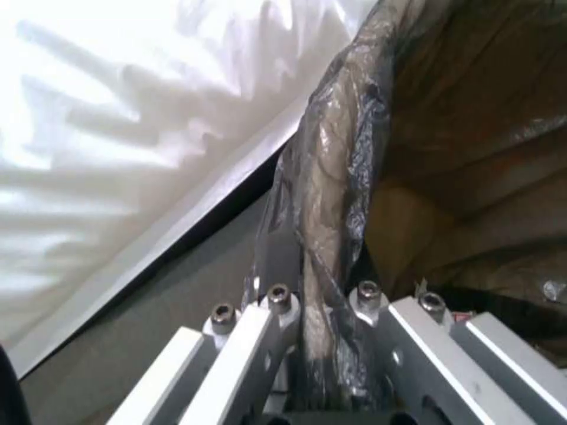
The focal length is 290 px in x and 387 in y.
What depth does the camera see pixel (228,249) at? 491 millimetres.
